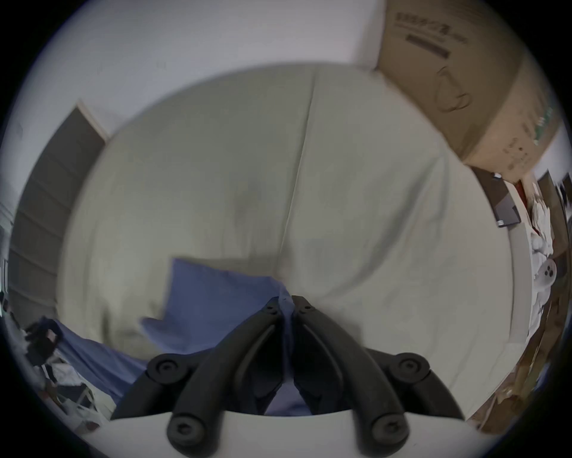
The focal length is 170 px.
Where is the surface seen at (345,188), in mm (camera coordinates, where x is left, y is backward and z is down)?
(-80, -214, -55)

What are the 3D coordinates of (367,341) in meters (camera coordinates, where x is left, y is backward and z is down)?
(-0.091, -0.148, 0.125)

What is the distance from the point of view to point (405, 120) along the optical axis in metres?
0.255

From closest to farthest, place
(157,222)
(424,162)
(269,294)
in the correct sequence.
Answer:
(269,294)
(424,162)
(157,222)

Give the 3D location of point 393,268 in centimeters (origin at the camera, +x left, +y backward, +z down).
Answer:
(-12.8, -17.1, 4.6)

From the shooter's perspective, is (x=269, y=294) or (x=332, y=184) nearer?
(x=269, y=294)

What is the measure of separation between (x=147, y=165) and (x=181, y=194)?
0.222 meters

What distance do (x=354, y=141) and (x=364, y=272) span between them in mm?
207

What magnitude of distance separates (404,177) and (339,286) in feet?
0.620

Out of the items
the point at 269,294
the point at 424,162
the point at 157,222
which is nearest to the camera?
the point at 269,294

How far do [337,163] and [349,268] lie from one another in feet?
0.491

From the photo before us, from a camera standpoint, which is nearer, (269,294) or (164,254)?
(269,294)

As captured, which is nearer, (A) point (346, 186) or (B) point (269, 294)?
(B) point (269, 294)

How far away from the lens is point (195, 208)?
24.1cm

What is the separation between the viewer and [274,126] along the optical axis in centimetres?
28.2

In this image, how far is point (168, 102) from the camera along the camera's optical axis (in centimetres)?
53.1

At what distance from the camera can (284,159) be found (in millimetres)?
246

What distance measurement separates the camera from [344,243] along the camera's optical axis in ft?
0.622

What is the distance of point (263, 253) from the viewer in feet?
0.657

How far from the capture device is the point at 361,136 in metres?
0.245

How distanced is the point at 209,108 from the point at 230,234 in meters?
0.414

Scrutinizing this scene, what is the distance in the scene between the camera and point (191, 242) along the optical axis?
222 mm

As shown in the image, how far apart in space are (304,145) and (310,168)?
0.168 ft
